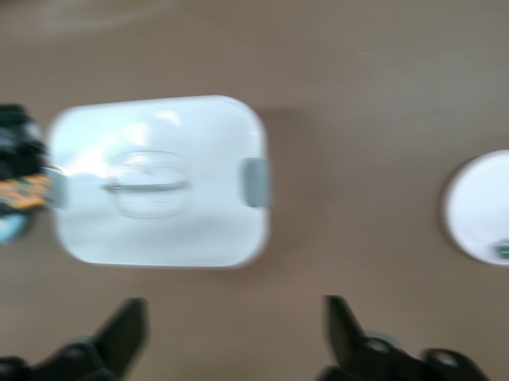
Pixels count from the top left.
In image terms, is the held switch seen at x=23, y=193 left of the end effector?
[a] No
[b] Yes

b

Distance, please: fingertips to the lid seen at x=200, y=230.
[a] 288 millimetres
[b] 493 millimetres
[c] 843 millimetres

a

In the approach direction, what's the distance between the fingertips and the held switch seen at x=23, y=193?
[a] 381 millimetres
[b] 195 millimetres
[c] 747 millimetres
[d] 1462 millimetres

b

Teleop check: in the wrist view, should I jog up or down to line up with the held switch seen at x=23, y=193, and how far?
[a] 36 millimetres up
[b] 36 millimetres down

a

